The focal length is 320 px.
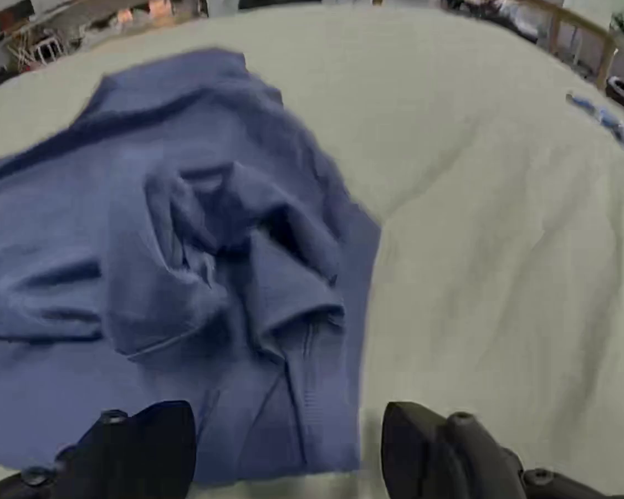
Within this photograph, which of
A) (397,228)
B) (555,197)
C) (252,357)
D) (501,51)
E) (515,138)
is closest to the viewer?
(252,357)

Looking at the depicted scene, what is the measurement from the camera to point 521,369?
0.391 feet

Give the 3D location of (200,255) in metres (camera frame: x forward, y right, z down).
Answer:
(0.161, -0.060, 0.003)

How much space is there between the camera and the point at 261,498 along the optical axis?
9.1 centimetres

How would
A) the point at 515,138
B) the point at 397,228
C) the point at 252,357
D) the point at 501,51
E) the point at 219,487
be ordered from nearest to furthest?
the point at 219,487, the point at 252,357, the point at 397,228, the point at 515,138, the point at 501,51

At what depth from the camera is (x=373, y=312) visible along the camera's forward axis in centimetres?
14.0

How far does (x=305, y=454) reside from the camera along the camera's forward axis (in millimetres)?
99

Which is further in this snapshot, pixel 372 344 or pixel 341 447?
pixel 372 344

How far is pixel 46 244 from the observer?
0.163 metres

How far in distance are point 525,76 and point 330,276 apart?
503mm

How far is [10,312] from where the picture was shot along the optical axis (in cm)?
12.6

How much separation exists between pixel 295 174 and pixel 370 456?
0.148m

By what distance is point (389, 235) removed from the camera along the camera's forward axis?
16.9cm

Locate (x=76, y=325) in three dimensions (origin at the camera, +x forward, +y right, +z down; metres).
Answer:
(0.135, -0.126, 0.040)

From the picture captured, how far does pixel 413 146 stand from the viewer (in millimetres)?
224

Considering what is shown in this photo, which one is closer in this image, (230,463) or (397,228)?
(230,463)

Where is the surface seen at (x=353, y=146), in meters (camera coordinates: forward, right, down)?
(0.222, 0.031, -0.075)

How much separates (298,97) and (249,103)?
0.284 ft

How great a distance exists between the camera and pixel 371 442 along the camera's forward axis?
0.106 m

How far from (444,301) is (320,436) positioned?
8.5cm

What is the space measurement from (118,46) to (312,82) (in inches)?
22.59

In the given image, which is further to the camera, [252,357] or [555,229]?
[555,229]
